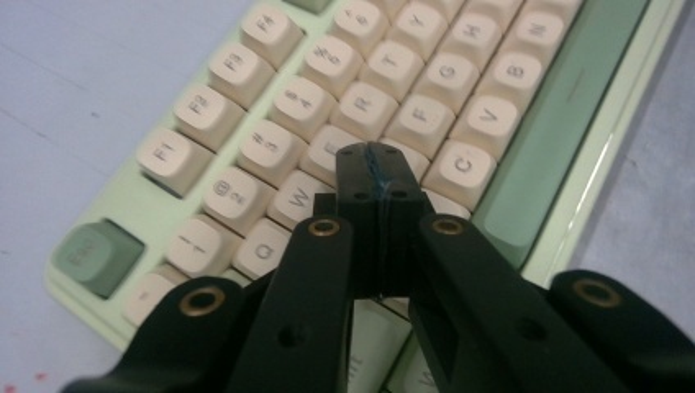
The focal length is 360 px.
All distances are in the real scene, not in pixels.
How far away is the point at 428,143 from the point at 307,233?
2.16 inches

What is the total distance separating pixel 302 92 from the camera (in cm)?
11.7

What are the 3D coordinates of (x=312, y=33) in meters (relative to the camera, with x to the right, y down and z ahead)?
(-0.013, -0.061, 0.133)

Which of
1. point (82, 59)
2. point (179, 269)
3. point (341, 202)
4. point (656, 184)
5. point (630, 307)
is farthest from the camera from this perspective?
point (82, 59)

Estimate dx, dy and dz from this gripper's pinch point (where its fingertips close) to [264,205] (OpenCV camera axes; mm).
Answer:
(-31, 7, 3)

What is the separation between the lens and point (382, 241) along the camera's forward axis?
8.3cm

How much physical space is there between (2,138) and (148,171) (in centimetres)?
12.9

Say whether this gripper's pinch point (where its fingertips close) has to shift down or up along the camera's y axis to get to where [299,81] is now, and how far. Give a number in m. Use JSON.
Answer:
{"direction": "up", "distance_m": 0.034}

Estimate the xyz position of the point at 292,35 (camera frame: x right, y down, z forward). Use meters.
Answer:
(-0.020, -0.059, 0.128)

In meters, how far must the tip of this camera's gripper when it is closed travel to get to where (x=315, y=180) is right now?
0.015

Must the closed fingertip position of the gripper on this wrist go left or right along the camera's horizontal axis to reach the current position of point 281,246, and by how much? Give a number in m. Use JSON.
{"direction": "left", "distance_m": 0.024}

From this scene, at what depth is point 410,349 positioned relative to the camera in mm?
94

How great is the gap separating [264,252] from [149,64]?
0.136m

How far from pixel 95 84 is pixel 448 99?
6.93 inches

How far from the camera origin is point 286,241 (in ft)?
0.343

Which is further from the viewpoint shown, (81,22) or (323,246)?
(81,22)

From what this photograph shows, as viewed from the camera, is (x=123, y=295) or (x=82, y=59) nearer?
(x=123, y=295)

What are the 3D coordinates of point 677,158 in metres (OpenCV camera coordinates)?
(0.118, -0.014, 0.126)

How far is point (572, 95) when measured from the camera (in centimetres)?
10.9

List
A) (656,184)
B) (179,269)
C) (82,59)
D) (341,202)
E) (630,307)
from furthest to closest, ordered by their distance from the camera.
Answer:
(82,59) > (656,184) > (179,269) > (341,202) > (630,307)

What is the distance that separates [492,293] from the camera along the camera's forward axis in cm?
5.9

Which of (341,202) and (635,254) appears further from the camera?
(635,254)

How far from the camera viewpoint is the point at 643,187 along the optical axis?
0.408 ft

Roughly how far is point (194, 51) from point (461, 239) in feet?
0.549

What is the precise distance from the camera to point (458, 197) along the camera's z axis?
10.4cm

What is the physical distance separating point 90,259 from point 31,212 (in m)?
0.087

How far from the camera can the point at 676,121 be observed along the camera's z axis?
13.1 cm
